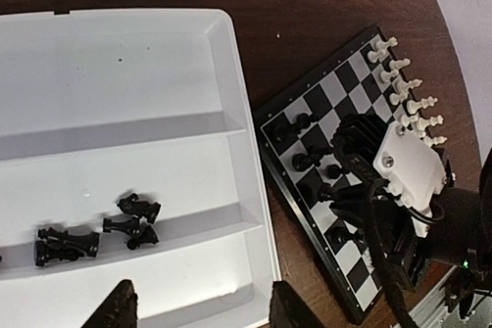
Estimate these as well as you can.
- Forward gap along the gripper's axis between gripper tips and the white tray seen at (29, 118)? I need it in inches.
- Approximately 5.9 inches.
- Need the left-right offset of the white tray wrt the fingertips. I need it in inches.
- Estimate: 5.3 inches to the left.
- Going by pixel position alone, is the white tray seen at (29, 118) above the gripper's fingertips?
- Yes.
